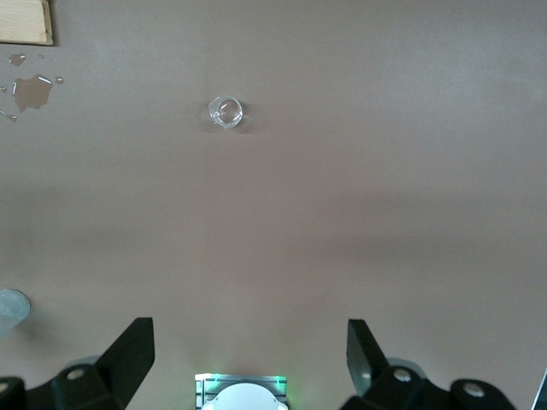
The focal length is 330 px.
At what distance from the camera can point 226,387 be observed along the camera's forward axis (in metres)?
0.717

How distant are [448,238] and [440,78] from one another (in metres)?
0.296

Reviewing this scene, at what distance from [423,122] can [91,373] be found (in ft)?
1.962

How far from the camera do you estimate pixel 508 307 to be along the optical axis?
0.683m

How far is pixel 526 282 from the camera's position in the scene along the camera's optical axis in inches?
26.28

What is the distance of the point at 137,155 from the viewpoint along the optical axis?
1.879 feet

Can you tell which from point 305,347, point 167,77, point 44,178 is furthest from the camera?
point 305,347

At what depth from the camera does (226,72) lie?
53.9 cm

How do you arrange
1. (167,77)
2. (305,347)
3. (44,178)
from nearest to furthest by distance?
(167,77)
(44,178)
(305,347)

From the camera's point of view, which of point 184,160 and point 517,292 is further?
point 517,292

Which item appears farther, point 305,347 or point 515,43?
point 305,347

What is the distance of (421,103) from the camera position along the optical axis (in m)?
0.563

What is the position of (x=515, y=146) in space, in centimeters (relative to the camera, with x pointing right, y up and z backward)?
(43.2, 10.8, -58.9)

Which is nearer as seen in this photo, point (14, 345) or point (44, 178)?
point (44, 178)

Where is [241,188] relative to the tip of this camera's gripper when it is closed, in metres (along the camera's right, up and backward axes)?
(-0.050, 0.093, -0.430)

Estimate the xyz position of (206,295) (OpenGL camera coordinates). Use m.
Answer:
(-0.137, -0.175, -0.653)

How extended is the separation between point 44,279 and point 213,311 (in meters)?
0.331

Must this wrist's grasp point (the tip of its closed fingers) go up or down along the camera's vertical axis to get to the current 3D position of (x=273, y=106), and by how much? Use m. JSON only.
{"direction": "up", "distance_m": 0.229}

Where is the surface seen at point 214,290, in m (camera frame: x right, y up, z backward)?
(-0.119, -0.166, -0.650)

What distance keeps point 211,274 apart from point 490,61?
0.618 m

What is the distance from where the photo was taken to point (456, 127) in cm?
57.6

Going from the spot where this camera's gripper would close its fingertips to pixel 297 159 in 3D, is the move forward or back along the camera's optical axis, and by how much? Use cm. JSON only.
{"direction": "forward", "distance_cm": 41.9}

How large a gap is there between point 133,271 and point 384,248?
0.484 meters

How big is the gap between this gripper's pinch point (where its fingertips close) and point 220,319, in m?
0.542

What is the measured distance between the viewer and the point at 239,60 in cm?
53.5

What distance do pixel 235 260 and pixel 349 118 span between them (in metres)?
0.333

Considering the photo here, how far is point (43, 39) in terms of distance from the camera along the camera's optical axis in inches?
19.77
